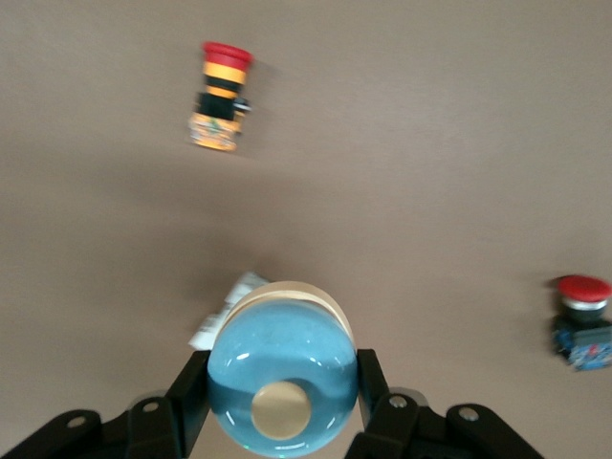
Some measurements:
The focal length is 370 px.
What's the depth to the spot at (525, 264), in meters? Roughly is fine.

around 0.33 m

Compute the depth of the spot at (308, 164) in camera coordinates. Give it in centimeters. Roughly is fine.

around 32 cm

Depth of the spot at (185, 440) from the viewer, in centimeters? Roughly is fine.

around 12 cm

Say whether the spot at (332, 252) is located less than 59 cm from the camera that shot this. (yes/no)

yes

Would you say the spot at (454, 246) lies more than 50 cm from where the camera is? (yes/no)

no

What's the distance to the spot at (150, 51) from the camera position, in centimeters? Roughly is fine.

around 30 cm

